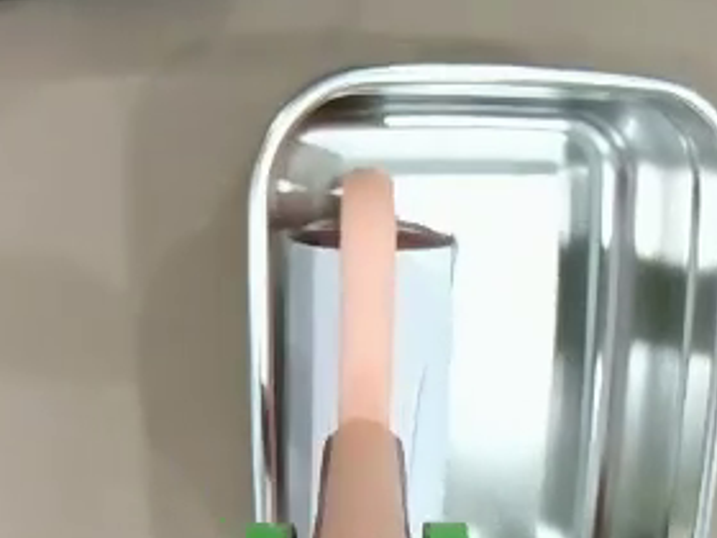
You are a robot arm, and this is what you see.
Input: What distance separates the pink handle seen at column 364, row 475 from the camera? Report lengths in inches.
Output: 6.0 inches.
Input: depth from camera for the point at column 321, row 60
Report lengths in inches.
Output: 10.2 inches.
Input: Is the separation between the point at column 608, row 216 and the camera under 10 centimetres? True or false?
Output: False.
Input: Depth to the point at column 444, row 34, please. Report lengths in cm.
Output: 26.4 centimetres.
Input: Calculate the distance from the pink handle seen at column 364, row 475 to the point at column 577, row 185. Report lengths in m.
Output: 0.154 metres.
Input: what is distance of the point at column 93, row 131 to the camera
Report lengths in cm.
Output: 24.7 centimetres.
